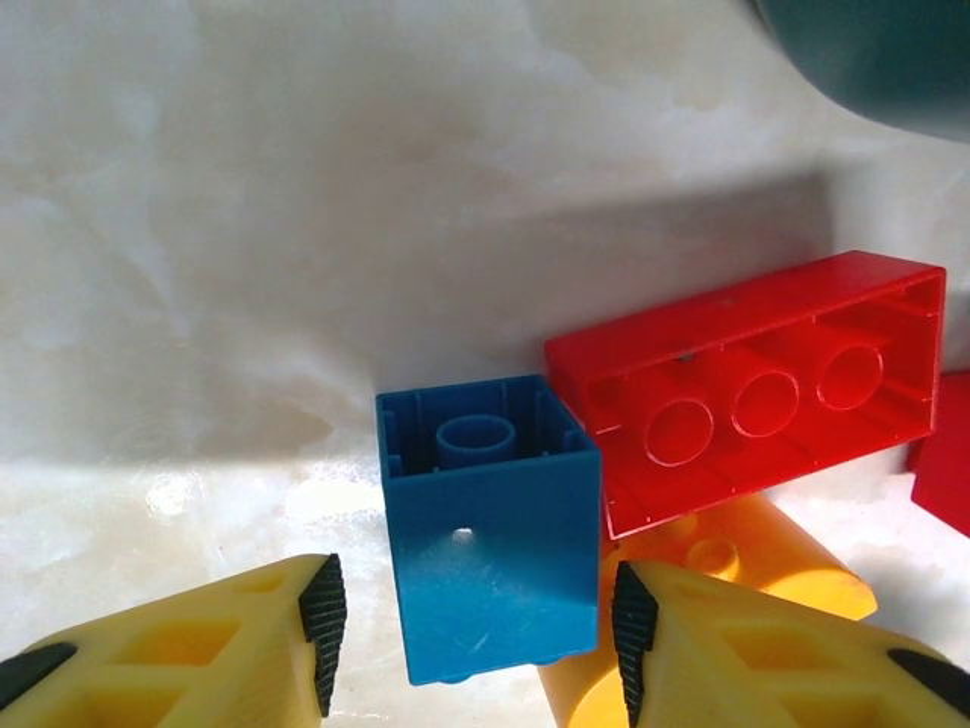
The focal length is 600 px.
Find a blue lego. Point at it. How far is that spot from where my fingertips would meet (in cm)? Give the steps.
Where the fingertips would meet: pixel (480, 586), depth ≈ 9.4 cm
Blue lego: pixel (490, 470), depth ≈ 8.3 cm
Forward = object depth - fingertip depth = 8.3 - 9.4 = -1.1 cm
Right of the fingertips ≈ 0.1 cm
Down from the fingertips ≈ -2.0 cm
Straight-line distance = √(forward² + right² + down²) = √((-1.1)² + 0.1² + (-2.0)²) = 2.3 cm
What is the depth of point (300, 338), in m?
0.104
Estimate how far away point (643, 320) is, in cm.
10.7
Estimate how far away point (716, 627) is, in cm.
6.9
